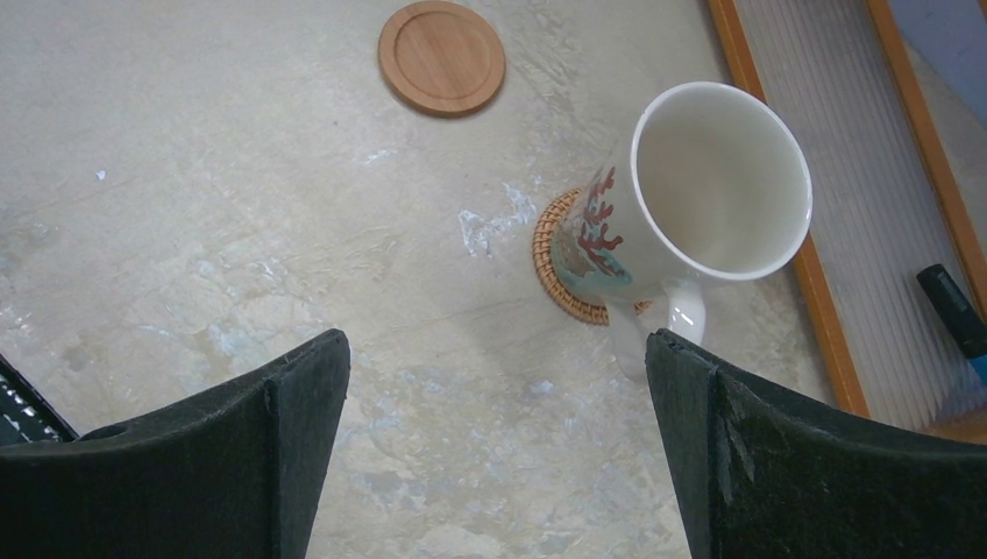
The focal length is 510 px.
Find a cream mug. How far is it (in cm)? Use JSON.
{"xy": [687, 218], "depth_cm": 30.4}
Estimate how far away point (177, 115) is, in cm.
31.3
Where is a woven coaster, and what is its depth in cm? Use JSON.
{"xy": [590, 313], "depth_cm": 34.5}
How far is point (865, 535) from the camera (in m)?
0.06
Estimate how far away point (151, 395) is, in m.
0.28
